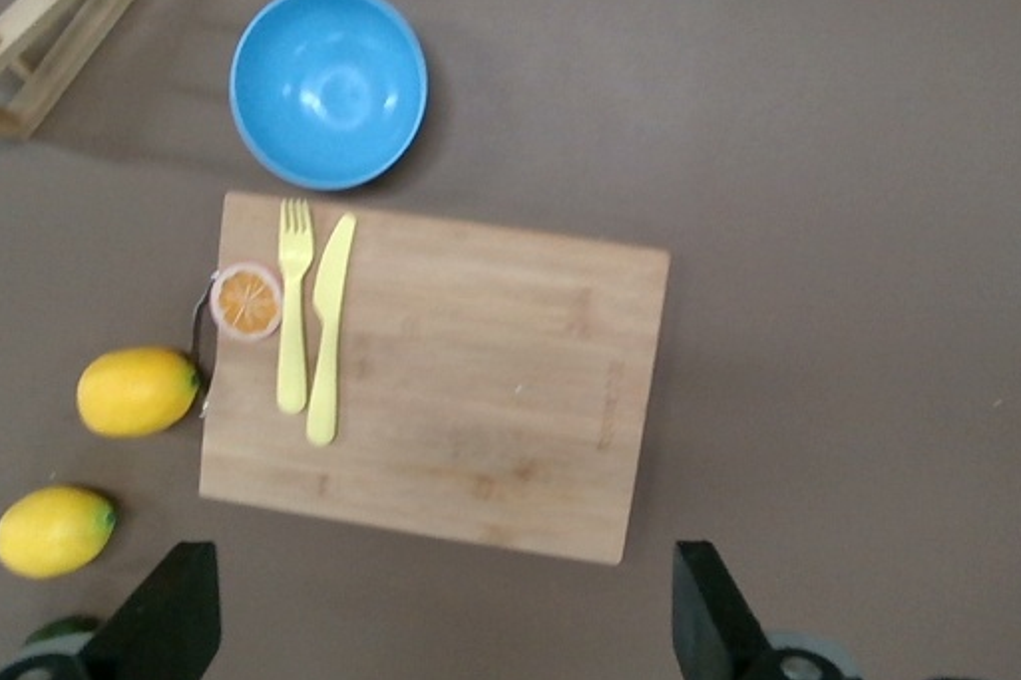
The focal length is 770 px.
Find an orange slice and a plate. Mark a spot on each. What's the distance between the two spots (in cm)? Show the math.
Orange slice: at (243, 293), depth ≈ 58.0 cm
Plate: at (327, 80), depth ≈ 55.7 cm
Difference across the image ≈ 16.9 cm
Depth difference = 58.0 - 55.7 = 2.3 cm
Total distance = √(difference across the image² + depth difference²) = √(16.9² + 2.3²) = 17.1 cm
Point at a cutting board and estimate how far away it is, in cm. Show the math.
Pixel: (500, 346)
Edges: (217, 342), (646, 409)
Size in pixels = √((646 - 217)² + (409 - 342)²) = 434 px
True size ≈ 32.8 cm
Distance from the camera = focal length × true size / size in pixels = 770 × 32.8 / 434 = 58.2 cm
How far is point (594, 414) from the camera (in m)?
0.571
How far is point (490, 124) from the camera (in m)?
0.563
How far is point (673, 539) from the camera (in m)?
0.583
